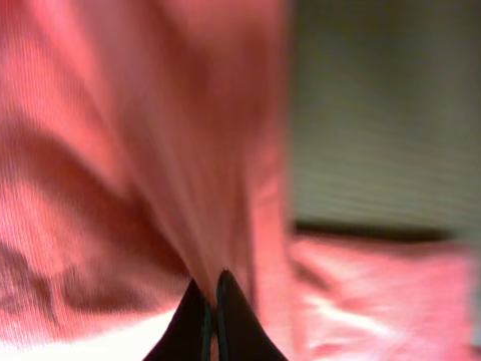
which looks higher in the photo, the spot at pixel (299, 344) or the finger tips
the finger tips
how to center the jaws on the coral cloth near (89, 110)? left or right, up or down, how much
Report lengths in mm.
left: 44, then up: 45
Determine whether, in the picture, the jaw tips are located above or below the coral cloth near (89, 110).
below
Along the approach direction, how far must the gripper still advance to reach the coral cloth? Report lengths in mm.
44
